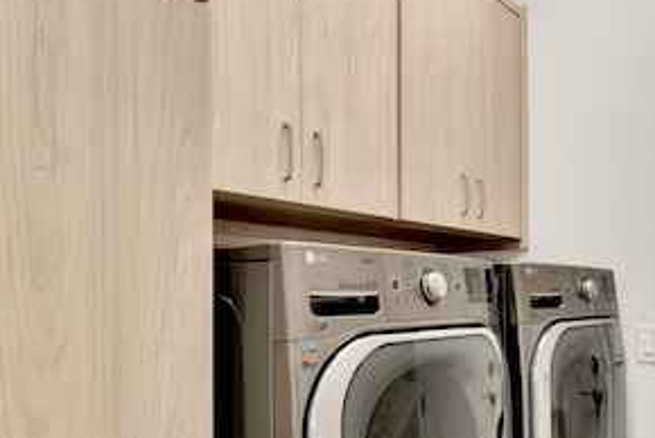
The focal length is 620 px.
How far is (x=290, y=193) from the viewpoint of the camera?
5.01ft

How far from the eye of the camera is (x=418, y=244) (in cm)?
237

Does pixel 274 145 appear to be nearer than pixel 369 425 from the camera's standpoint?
No

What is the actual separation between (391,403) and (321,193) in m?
0.60

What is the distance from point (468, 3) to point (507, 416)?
1.36 metres

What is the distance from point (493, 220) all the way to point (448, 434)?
100 centimetres

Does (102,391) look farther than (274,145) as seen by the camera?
No

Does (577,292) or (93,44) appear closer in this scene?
(93,44)

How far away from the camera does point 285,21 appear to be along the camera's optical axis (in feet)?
5.10

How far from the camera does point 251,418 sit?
3.39 feet

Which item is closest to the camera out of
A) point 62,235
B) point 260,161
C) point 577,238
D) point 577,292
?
point 62,235

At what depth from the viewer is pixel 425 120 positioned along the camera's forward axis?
6.23 ft

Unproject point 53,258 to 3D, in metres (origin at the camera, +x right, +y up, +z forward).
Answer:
(-0.33, -0.05, 0.79)

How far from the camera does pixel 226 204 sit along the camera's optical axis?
66.6 inches

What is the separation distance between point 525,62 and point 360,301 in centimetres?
156

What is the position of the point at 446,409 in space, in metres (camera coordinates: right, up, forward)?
(0.27, -0.43, 1.32)

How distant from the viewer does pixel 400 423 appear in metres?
1.21

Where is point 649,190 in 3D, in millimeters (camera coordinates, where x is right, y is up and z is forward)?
(1061, 86, 1989)

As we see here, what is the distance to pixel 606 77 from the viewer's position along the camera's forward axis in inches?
84.0

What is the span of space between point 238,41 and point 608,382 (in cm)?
143

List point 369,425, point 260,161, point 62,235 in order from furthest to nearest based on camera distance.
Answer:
1. point 260,161
2. point 369,425
3. point 62,235

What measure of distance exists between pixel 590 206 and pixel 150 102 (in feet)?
5.51

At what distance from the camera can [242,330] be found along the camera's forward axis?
1.08m
